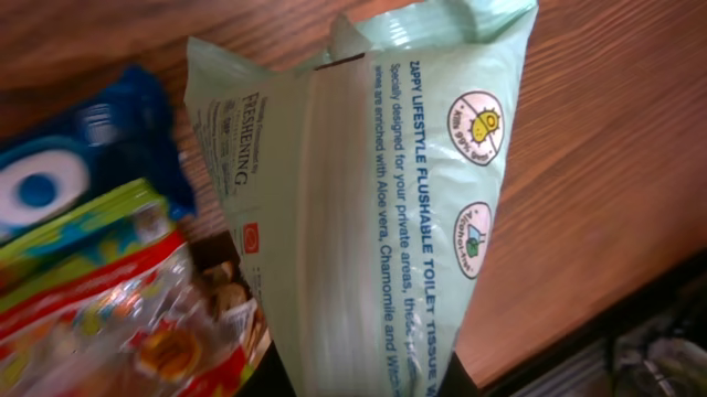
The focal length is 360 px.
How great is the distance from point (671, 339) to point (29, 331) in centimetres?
45.6

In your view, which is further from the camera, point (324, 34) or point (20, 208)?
point (324, 34)

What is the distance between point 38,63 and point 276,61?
0.287 feet

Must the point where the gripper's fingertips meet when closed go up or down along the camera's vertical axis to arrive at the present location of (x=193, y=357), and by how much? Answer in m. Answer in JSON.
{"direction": "down", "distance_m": 0.034}

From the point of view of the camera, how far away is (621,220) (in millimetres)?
292

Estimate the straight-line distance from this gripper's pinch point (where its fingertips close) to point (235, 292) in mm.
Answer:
100

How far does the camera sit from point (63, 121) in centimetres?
12.1

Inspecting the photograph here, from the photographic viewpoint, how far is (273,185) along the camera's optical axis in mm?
74

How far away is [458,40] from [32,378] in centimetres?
15.5

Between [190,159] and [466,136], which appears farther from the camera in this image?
[190,159]

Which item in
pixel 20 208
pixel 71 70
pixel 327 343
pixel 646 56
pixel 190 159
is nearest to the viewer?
pixel 327 343

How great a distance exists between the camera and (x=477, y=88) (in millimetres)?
69

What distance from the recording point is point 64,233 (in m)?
0.12

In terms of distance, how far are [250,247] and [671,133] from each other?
0.33m

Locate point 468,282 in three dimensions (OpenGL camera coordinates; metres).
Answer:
(0.022, -0.016, -0.069)

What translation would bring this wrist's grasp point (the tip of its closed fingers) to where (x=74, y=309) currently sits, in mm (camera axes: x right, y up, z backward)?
(-92, -3, -23)

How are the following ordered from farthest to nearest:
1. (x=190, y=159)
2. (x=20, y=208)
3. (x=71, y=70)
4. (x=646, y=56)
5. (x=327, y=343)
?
(x=646, y=56)
(x=190, y=159)
(x=71, y=70)
(x=20, y=208)
(x=327, y=343)

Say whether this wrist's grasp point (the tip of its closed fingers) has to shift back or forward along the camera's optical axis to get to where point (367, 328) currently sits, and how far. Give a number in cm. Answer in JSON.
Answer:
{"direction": "back", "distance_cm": 3.2}

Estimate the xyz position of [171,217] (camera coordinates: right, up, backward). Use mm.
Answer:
(-70, -7, -136)

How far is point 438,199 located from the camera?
6.7cm

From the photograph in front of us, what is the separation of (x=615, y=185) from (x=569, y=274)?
8.0 cm

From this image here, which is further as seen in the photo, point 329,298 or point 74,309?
point 74,309

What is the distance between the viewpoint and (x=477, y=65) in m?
0.07

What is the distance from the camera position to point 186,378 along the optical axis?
0.484 ft

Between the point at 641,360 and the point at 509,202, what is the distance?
0.25m

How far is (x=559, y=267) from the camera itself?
0.29m

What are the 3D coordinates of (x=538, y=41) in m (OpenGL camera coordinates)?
(0.102, 0.088, -0.198)
